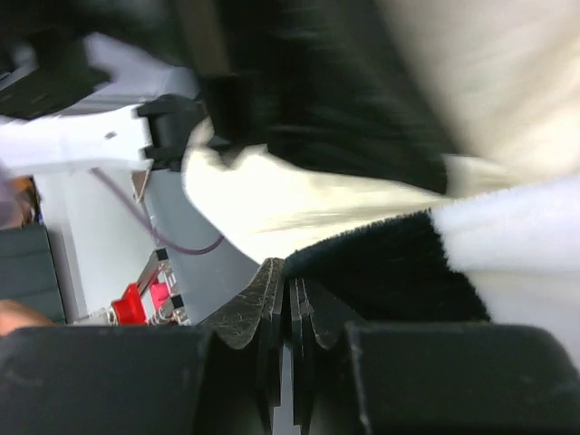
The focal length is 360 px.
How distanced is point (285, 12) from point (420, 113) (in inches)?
2.32

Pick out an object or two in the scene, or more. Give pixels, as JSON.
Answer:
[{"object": "pillowcase", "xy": [380, 262]}, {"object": "cream pillow", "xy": [271, 208]}]

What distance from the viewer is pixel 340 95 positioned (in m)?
0.123

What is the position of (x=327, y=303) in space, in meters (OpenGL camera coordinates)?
(0.010, -0.021, -0.092)

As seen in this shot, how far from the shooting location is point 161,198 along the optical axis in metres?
0.817

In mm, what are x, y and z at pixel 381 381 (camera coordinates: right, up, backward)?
(8, -13, -29)

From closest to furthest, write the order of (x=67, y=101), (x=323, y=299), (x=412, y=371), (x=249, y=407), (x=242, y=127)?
(x=412, y=371), (x=249, y=407), (x=323, y=299), (x=242, y=127), (x=67, y=101)

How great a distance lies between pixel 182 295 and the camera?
831 millimetres

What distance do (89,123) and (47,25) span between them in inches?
9.56

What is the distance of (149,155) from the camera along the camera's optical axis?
0.397 meters

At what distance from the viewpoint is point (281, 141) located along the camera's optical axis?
146 mm

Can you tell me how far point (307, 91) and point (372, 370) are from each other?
4.48 inches

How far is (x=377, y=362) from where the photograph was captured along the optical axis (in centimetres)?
3.0

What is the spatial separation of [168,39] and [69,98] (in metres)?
0.119

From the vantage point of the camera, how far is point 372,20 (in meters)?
0.118

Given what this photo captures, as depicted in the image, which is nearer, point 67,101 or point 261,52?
point 261,52

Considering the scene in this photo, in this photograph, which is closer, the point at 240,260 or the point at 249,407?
the point at 249,407

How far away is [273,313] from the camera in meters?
0.089
